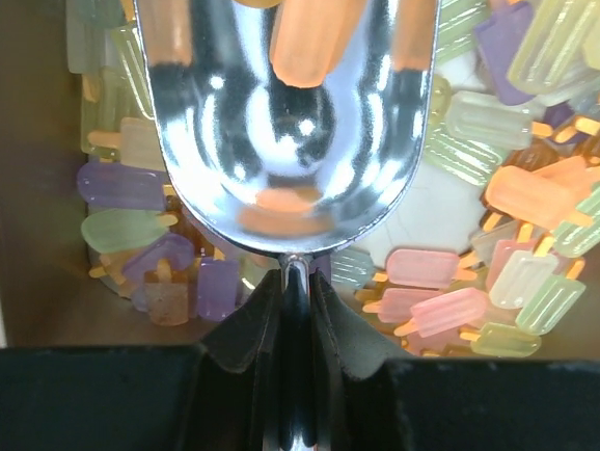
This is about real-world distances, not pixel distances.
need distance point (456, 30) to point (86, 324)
15.4 cm
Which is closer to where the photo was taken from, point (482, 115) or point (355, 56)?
Point (355, 56)
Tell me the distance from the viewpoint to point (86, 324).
14.6 cm
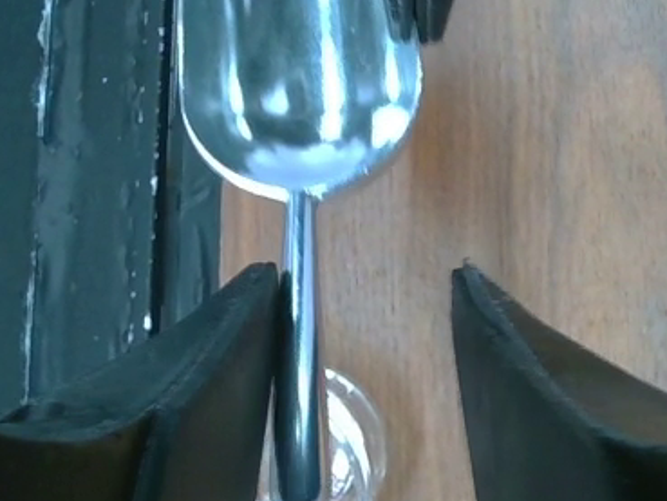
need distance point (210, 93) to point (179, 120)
18.7 cm
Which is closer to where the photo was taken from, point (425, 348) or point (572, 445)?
Point (572, 445)
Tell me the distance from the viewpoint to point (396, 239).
31.9 cm
